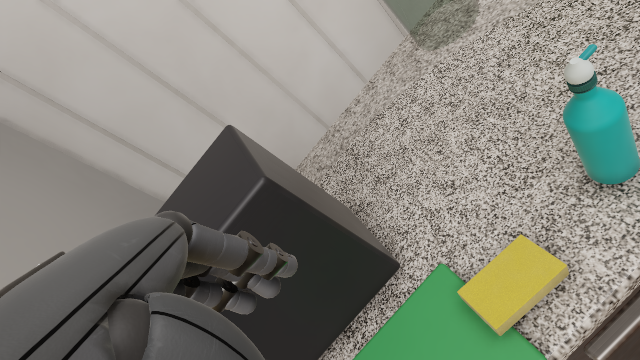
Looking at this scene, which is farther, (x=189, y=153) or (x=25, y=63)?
(x=189, y=153)

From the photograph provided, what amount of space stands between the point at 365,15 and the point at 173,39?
696mm

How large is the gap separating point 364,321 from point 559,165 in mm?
458

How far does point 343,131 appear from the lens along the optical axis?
1099 mm

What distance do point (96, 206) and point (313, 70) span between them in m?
0.859

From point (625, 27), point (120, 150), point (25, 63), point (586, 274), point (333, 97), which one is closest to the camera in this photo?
point (586, 274)

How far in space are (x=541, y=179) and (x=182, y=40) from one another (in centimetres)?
107.6

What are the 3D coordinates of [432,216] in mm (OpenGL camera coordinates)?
(229, -74, -753)

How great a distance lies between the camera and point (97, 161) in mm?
1232

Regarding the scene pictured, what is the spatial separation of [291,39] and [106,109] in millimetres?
656

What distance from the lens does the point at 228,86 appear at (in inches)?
51.16

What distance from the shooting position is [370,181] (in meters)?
0.921

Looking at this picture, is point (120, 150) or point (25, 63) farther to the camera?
point (120, 150)

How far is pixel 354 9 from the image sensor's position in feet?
4.472

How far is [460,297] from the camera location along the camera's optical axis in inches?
24.38

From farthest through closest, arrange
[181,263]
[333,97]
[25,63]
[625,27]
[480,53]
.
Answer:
1. [333,97]
2. [25,63]
3. [480,53]
4. [625,27]
5. [181,263]

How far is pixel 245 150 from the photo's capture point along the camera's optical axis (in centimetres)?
59.8

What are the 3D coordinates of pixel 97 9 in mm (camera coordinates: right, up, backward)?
(-634, 485, -1052)

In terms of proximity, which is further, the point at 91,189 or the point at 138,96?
the point at 138,96

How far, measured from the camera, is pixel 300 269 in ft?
2.047

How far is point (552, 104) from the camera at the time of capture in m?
0.697

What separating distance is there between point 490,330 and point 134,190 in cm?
112.9

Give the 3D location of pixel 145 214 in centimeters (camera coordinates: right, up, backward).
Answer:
(-54.8, -10.8, -116.0)
